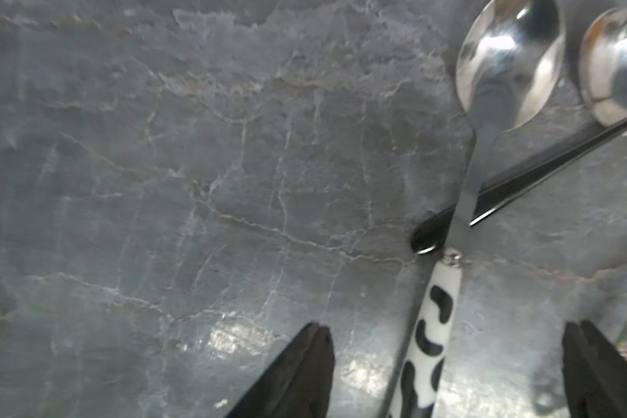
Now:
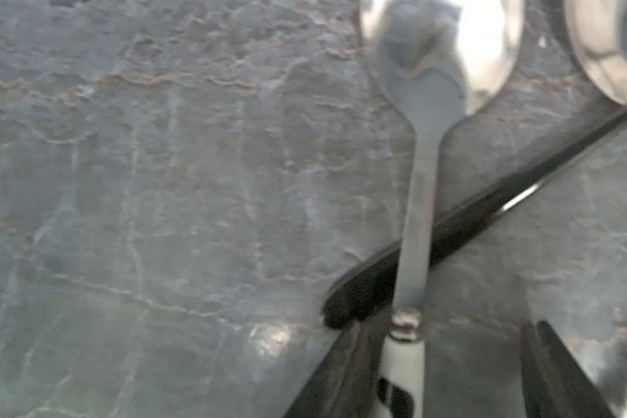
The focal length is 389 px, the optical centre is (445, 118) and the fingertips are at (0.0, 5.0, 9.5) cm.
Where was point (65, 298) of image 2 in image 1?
[230, 232]
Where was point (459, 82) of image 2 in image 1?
[513, 107]
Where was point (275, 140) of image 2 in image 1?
[386, 132]
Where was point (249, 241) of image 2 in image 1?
[364, 199]
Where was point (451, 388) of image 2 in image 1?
[492, 305]
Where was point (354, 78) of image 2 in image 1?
[441, 95]
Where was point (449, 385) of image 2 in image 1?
[491, 303]
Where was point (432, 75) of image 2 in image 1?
[498, 99]
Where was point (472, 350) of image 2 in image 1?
[506, 280]
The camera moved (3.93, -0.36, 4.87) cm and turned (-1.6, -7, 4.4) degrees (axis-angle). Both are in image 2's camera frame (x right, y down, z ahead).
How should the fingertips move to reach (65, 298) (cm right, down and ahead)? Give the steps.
Same point in image 1: (230, 232)
Lens distortion: small
With the camera's turn undone = (230, 232) rotated by (1.6, 7, -4.4) degrees = (298, 228)
Disparity in x = 298 - 65 = 233 px
Pixels from centre = 298 - 445 = -147 px
Depth = (focal length · move right - pixels from centre · move ahead) / disparity = (389 · 3.93 - (-147) · 4.87) / 233 = (1528.77 - (-715.89)) / 233 = 2244.66 / 233 = 9.6 cm
Right of the camera ≈ -9.4 cm
Down from the camera ≈ 4.2 cm
Offset = (right, down, depth) - fingertips = (-9.4, 4.2, 9.6) - (0.0, 5.0, 9.5) = (-9.4, -0.8, 0.1) cm
Is that point where the fingertips would close? no
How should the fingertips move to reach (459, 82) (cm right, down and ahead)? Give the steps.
Same point in image 1: (513, 107)
Lens distortion: small
With the camera's turn undone = (513, 107) rotated by (1.6, 7, -4.4) degrees = (562, 88)
Disparity in x = 562 - 459 = 103 px
Pixels from centre = 562 - 445 = 117 px
Depth = (focal length · move right - pixels from centre · move ahead) / disparity = (389 · 3.93 - 117 · 4.87) / 103 = (1528.77 - 569.79) / 103 = 958.98 / 103 = 9.3 cm
Right of the camera = (x - centre x) · depth / focal length = (459 - 445) · 9.3 / 389 = 0.3 cm
Down from the camera = (y - centre y) · depth / focal length = (82 - 118) · 9.3 / 389 = -0.9 cm
Offset = (right, down, depth) - fingertips = (0.3, -0.9, 9.3) - (0.0, 5.0, 9.5) = (0.3, -5.9, -0.2) cm
Is that point where the fingertips would close? no
